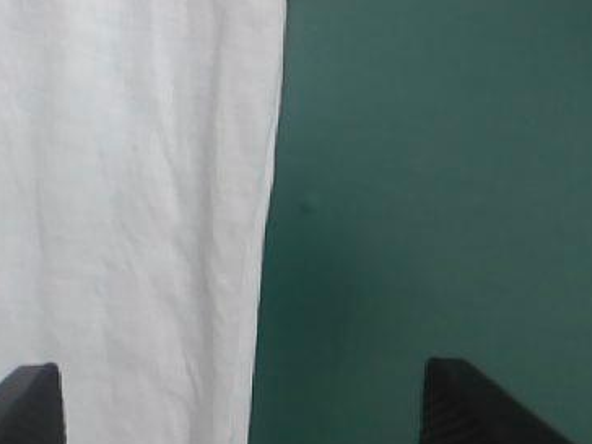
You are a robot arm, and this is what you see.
**which one closer to camera, the point at (493, 407) or the point at (274, 103)? Tell me briefly.**
The point at (493, 407) is nearer.

**how far is the point at (345, 409) from the point at (493, 407) in real life
I need it in cm. Tell me briefly.**
They're about 16.1 centimetres apart.

**Say how far the point at (274, 103) is from the point at (96, 426). I need it in cm. Tell me briefly.**
It comes to 11.8 centimetres.

**How much distance separates the camera from the point at (337, 288) (cm)? Tell me briefly.**
Estimated at 25.8 centimetres.

**What's the distance from my viewpoint to the point at (345, 409) (cm)? Tell me briefly.**
It's about 26.0 centimetres away.

**I want to know how far the point at (252, 407) is from the camera. I need it in cm. Tell me briefly.**
25.8 centimetres or so.

**Check whether the distance from the camera to the point at (91, 109) exceeds 60 centimetres. Write 1 for yes and 0 for no.**
0

**Work out how far the point at (96, 426) is from the camera's viewpoint. I need it in cm. Tell me briefly.**
Close to 25.6 centimetres.

